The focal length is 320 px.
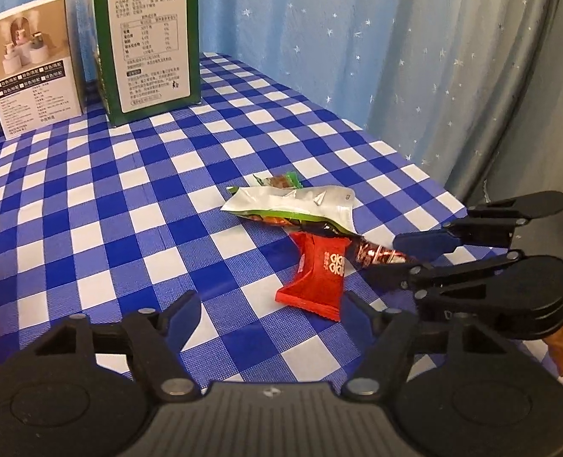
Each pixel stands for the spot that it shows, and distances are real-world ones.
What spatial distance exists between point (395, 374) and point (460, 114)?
3.530 ft

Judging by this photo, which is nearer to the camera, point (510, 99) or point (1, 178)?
point (1, 178)

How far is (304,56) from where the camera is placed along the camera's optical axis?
0.715 meters

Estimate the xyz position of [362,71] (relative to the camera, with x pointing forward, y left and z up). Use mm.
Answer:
(811, -236, 449)

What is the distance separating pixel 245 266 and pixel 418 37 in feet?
2.752

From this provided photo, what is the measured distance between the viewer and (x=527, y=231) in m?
0.155

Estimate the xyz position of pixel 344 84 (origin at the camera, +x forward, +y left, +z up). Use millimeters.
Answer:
(819, -181, 405)

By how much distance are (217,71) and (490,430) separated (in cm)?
58.8

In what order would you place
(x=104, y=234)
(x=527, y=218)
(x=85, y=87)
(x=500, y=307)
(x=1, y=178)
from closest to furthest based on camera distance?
(x=500, y=307)
(x=527, y=218)
(x=104, y=234)
(x=1, y=178)
(x=85, y=87)

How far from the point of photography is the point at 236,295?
213 millimetres

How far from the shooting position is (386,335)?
83 millimetres

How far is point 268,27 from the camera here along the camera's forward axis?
0.635m

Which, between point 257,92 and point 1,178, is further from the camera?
point 257,92

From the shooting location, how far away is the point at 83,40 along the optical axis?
0.403m

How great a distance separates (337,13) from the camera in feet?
2.087

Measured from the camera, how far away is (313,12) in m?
0.626

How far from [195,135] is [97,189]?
0.421 ft
